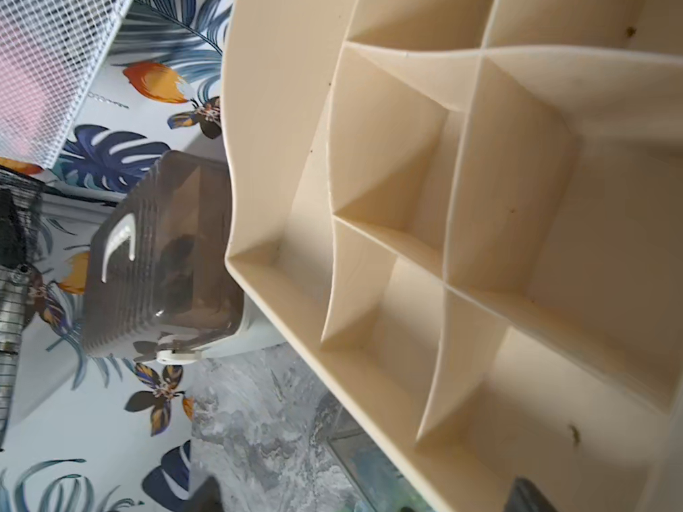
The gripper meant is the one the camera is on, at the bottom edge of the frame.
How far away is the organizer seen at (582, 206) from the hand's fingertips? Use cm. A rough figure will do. approximately 9 cm
